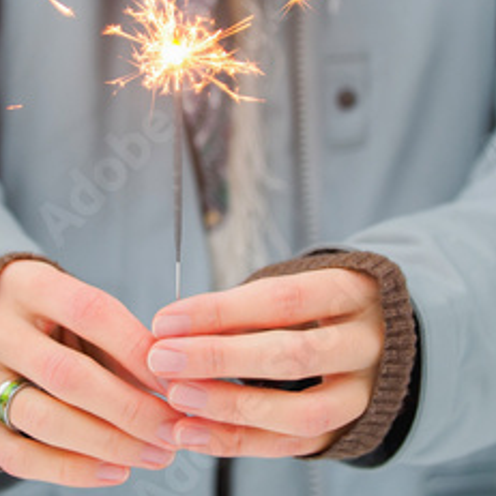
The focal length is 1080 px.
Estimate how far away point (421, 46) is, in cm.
58.7
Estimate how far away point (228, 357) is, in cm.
38.1
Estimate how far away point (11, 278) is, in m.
0.416
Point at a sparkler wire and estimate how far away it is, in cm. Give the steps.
Position in the image: (179, 190)
Opposite edges: (177, 299), (179, 89)
Size in the image = √((179 - 177)² + (299 - 89)²) = 210 px
Physical size ≈ 7.4 cm
Distance = focal length × physical size / size in the image = 1080 × 7.4 / 210 = 38.1 cm
